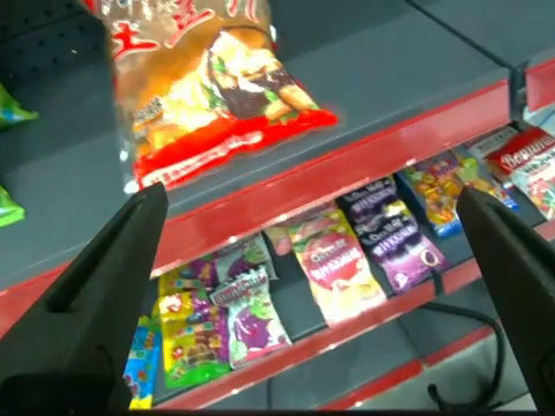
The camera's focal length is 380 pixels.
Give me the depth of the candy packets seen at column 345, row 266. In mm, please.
About 678 mm
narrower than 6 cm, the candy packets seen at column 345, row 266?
No
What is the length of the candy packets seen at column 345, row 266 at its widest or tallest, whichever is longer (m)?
About 0.201 m
